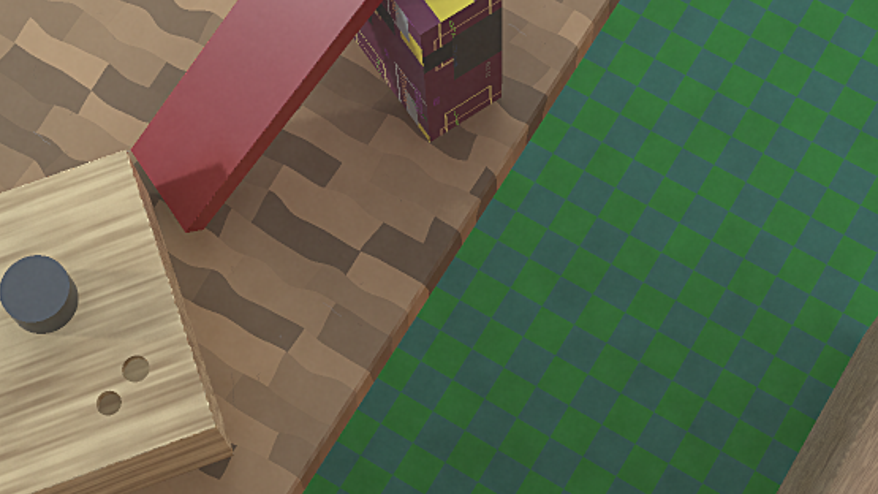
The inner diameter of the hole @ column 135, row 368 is 15mm.
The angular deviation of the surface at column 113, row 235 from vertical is 90°.
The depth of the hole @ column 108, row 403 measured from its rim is 7mm.
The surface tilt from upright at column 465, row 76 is 0°.
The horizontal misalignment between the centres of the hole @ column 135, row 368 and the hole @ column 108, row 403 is 23mm.
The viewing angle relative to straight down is 20°.
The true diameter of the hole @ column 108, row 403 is 13mm.
